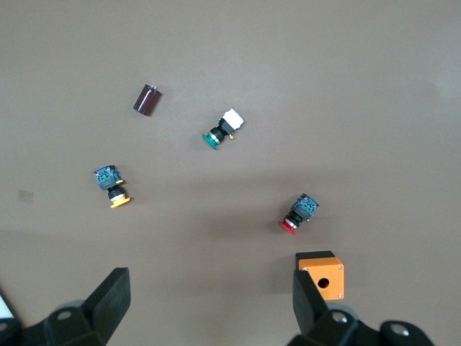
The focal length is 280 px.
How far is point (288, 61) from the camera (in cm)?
52.2
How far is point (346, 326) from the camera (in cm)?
9.9
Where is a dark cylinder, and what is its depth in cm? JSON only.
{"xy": [149, 96], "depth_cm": 50.8}
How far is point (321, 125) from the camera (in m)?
0.540
